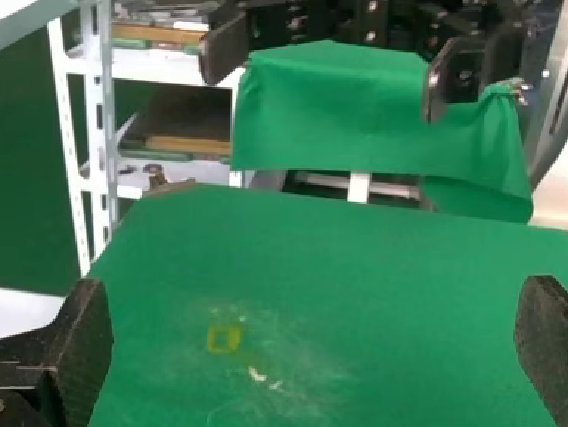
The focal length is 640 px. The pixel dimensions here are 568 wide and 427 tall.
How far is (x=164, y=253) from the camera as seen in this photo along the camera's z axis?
27.28 inches

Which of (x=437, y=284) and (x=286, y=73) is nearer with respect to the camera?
(x=437, y=284)

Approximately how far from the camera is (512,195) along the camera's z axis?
133.4 cm

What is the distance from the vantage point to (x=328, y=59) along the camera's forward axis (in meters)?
1.361

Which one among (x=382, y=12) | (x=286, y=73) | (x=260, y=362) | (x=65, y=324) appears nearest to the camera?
(x=65, y=324)

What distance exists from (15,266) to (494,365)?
1.663m

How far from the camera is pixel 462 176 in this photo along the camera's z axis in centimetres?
137.0

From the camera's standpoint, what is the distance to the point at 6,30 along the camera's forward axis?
0.520 meters

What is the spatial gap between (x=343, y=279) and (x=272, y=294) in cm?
8.1

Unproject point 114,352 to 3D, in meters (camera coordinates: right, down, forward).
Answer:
(-0.149, 0.122, 0.554)

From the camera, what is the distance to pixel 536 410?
0.538m

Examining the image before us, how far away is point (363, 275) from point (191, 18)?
120.6cm

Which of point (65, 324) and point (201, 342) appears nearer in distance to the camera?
point (65, 324)

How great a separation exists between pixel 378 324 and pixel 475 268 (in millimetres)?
165

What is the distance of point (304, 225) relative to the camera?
2.523 ft

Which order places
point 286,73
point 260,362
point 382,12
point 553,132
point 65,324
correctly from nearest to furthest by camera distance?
point 65,324 → point 382,12 → point 260,362 → point 286,73 → point 553,132

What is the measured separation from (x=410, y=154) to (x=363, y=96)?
0.160m

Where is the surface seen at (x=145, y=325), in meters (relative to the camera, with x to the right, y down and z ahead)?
(-0.129, 0.104, 0.588)

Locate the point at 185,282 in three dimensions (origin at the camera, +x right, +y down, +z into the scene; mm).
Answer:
(-101, 71, 650)

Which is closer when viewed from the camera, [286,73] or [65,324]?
[65,324]

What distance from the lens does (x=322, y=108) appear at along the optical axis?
137.6 cm

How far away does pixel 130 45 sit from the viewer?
160.0 cm

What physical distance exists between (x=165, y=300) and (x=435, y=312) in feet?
0.884
